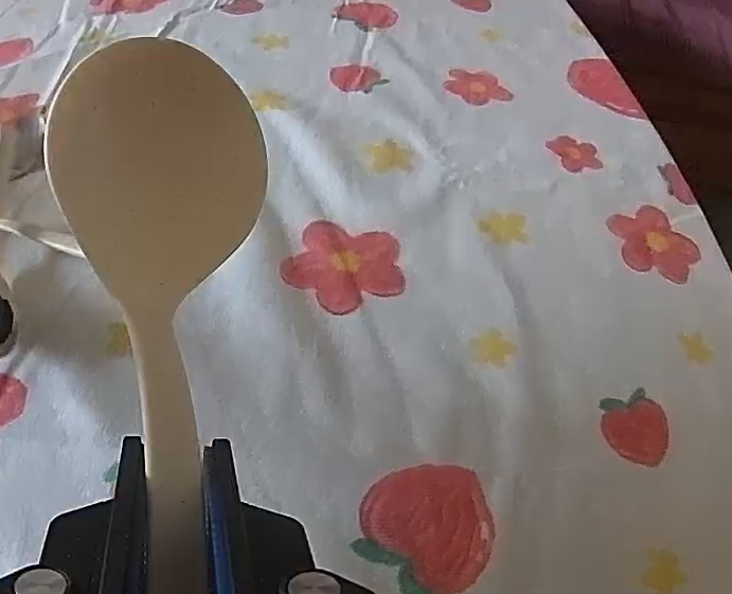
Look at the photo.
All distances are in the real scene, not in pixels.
- pixel (691,38) to pixel (660,377) dist: 674 millimeters
- distant one of pixel (267,285), pixel (569,513): pixel (267,285)
- depth of pixel (390,401): 251 millimeters
- camera depth of pixel (691,38): 744 millimeters
